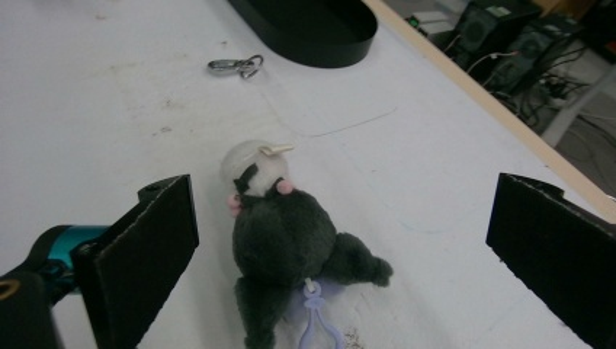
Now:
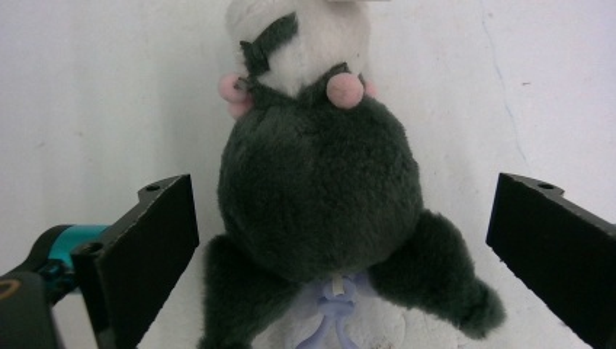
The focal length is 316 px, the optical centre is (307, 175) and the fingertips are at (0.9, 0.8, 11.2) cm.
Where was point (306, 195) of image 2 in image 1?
[282, 231]
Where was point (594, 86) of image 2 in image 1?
[406, 164]
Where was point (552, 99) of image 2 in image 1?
[389, 175]
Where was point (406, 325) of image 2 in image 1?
[359, 314]
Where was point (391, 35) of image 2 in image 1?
[298, 164]
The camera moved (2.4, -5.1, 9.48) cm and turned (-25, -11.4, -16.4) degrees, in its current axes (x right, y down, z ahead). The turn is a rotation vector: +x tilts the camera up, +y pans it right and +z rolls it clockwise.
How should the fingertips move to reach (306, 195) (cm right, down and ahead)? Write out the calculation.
In image 1: (282, 231)
Lens distortion: small
Without the rotation = (282, 231) rotated by (25, 11.4, 16.4) degrees = (351, 92)
Parallax in y = 92 - 195 = -103 px
Pixels from centre = 92 - 175 = -83 px
Depth = (focal length × move down - pixels from centre × move ahead) / parallax = (316 × (-5.1) - (-83) × 9.48) / (-103) = (-1611.6 - (-786.84)) / (-103) = -824.76 / (-103) = 8.0 cm
Right of the camera = (x - centre x) × depth / focal length = (306 - 307) × 8.0 / 316 = 0.0 cm
Down from the camera = (y - centre y) × depth / focal length = (195 - 175) × 8.0 / 316 = 0.5 cm
From the fingertips = (right, down, depth) - fingertips = (0.0, 0.5, 8.0) - (0.9, 0.8, 11.2) = (-0.9, -0.3, -3.2) cm
If I closed now, would that point be between the fingertips? maybe
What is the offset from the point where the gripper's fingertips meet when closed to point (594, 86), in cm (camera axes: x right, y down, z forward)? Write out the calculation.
In image 1: (406, 164)
Lens distortion: small
Without the rotation = (406, 164) rotated by (25, 11.4, 16.4) degrees = (517, 54)
Parallax in x = 517 - 594 = -77 px
Pixels from centre = 517 - 307 = 210 px
Depth = (focal length × move right - pixels from centre × move ahead) / parallax = (316 × 2.4 - 210 × 9.48) / (-77) = (758.4 - 1990.8) / (-77) = -1232.4 / (-77) = 16.0 cm
Right of the camera ≈ 14.7 cm
Down from the camera ≈ -4.5 cm
From the fingertips = (right, down, depth) - fingertips = (14.7, -4.5, 16.0) - (0.9, 0.8, 11.2) = (13.8, -5.3, 4.8) cm
If I closed now, would that point be between the fingertips? no
